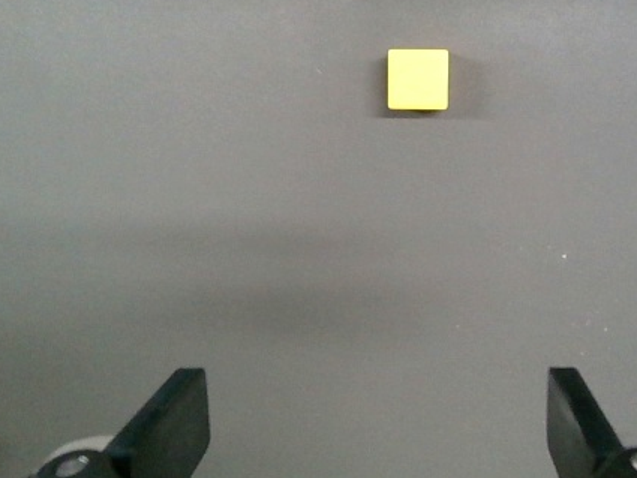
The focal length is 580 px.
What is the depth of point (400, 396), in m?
0.59
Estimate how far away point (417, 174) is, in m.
0.55
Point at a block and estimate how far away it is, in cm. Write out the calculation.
Location: (418, 72)
Edge pixels: (418, 50), (418, 110)
Size in the image = 110 - 50 = 60 px
True size ~ 4.9 cm
Depth = focal length * true size / size in the image = 580 * 4.9 / 60 = 47.4 cm
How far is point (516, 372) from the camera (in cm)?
57.8
